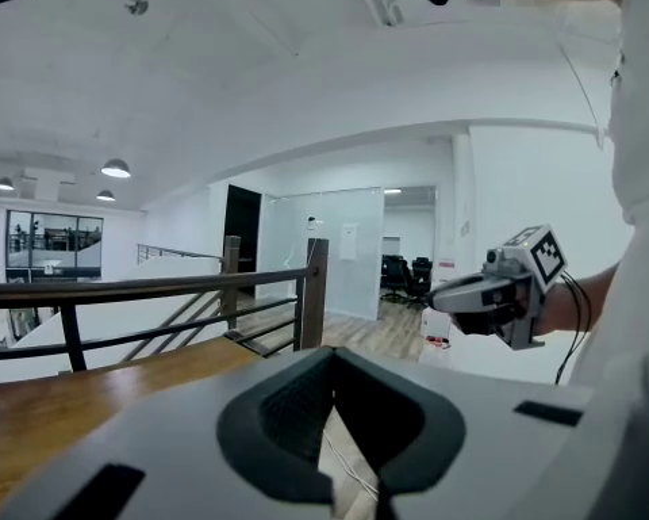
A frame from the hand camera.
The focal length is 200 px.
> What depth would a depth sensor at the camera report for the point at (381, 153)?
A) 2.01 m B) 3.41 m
B) 3.41 m
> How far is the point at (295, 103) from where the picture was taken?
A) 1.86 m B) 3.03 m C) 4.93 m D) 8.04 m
A) 1.86 m
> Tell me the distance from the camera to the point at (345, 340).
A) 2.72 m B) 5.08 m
A) 2.72 m
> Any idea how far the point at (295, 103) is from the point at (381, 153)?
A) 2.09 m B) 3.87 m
A) 2.09 m
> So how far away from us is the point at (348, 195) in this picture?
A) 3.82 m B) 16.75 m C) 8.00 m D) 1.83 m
A) 3.82 m
